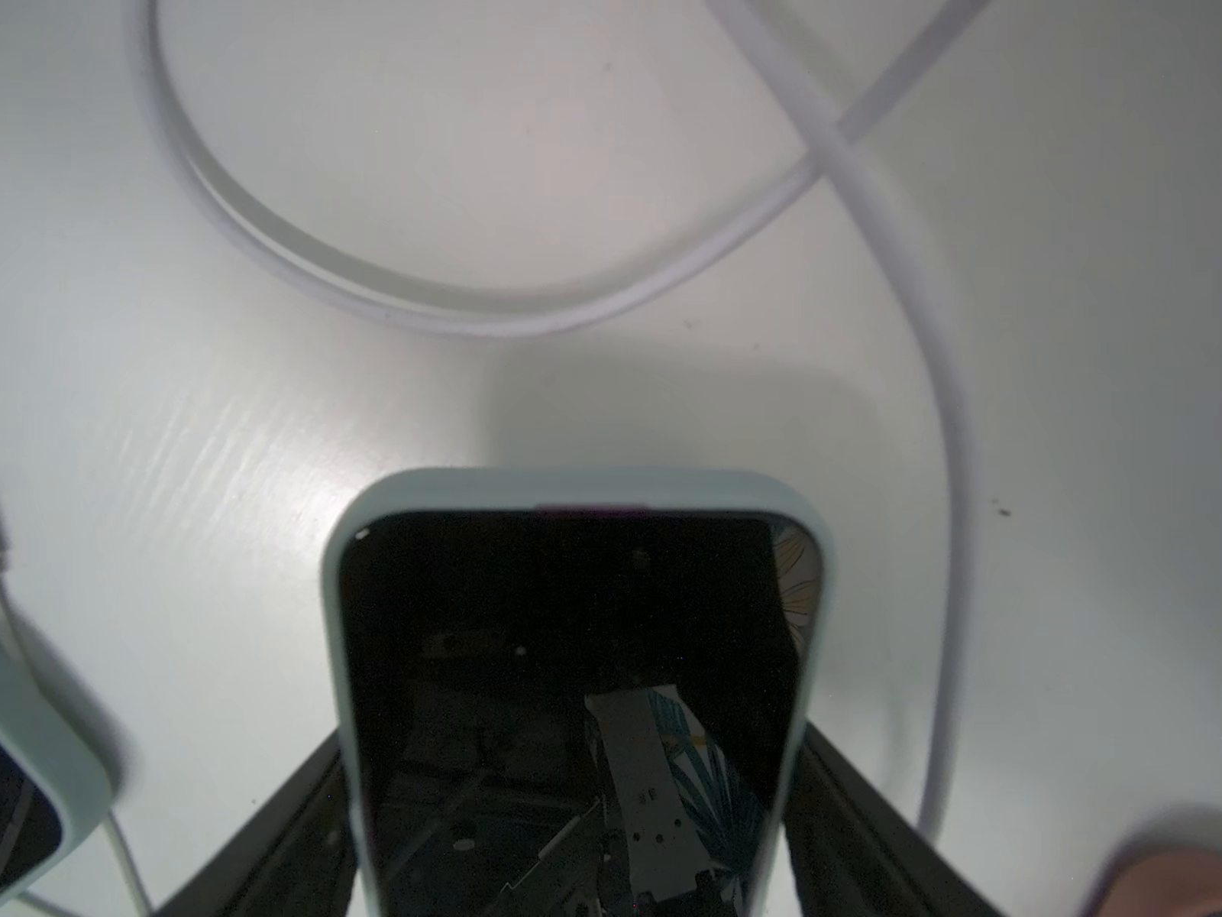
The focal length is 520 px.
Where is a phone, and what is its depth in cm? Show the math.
Position in the image: (510, 807)
Endpoints: (337, 693), (806, 693)
Size in pixels = 806 − 337 = 469 px
Physical size ≈ 7.4 cm
Distance = focal length × physical size ÷ size in pixels = 520 × 7.4 ÷ 469 = 8.2 cm
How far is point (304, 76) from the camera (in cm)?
9.9
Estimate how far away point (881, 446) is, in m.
0.103
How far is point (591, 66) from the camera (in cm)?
9.5
